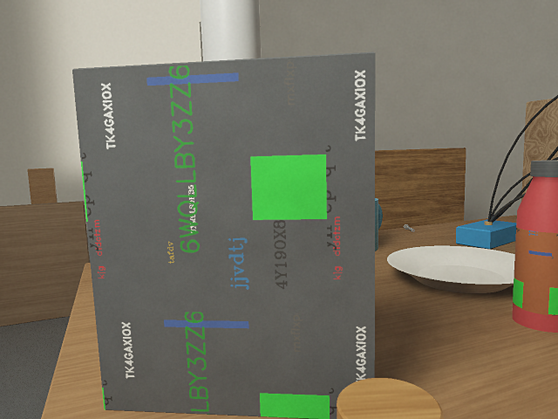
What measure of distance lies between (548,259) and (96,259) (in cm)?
35.1

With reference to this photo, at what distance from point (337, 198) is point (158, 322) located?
0.13 meters

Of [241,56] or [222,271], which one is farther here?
[241,56]

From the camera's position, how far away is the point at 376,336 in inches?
14.18

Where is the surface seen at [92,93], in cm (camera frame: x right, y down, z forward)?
(-10.6, -6.6, 23.8)

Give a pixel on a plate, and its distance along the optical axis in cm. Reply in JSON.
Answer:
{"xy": [457, 268], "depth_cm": 54.0}

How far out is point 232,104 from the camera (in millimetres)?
230

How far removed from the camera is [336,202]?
231 mm

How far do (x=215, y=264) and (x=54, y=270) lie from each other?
2.08 metres

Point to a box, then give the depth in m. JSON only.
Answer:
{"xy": [231, 231], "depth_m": 0.241}

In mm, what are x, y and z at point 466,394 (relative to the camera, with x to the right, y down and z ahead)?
(122, 120, 272)

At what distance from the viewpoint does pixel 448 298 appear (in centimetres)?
44.4

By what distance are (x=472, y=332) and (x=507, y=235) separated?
37.9cm

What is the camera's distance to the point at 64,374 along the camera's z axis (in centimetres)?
31.2

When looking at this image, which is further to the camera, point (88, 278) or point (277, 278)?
point (88, 278)

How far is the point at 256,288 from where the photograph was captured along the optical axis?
24.4 cm

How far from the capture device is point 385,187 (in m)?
1.91

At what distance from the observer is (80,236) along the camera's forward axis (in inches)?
80.53
